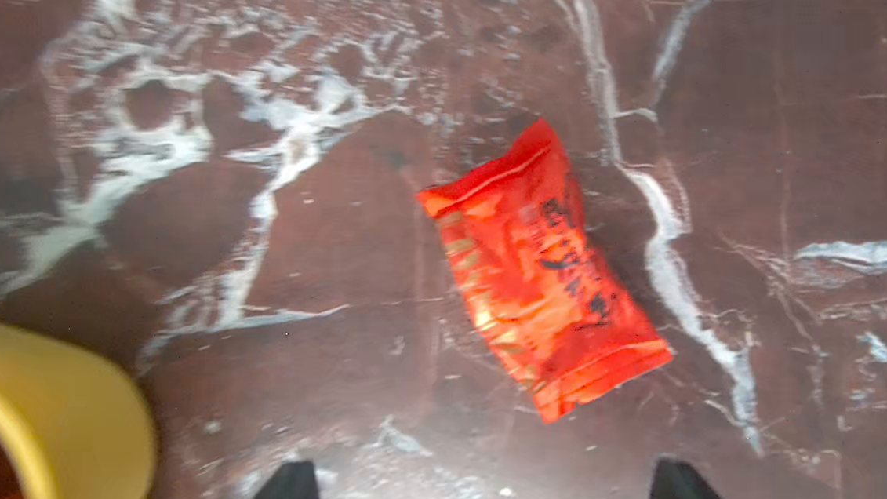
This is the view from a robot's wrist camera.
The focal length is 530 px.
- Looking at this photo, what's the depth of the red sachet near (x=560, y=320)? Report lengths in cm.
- 18.2 cm
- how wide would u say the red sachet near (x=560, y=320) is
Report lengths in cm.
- 4.7 cm
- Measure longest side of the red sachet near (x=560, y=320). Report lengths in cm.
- 9.1 cm
